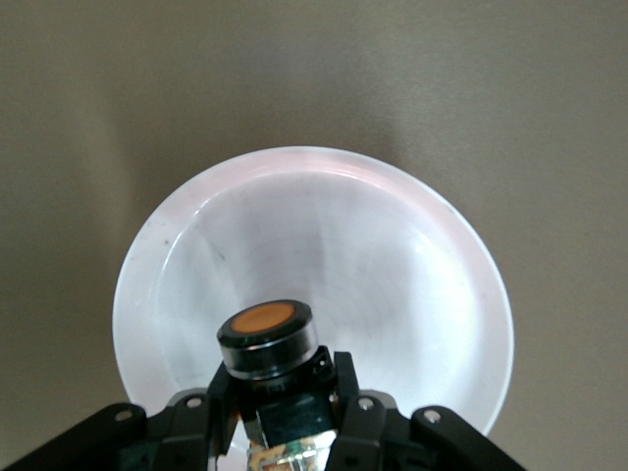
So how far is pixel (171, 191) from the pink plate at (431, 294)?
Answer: 13.3 cm or so.
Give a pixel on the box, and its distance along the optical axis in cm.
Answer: The camera can't see the box from here.
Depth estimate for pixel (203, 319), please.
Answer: 19.0 cm or so.
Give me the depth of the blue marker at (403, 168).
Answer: This photo doesn't show any blue marker.
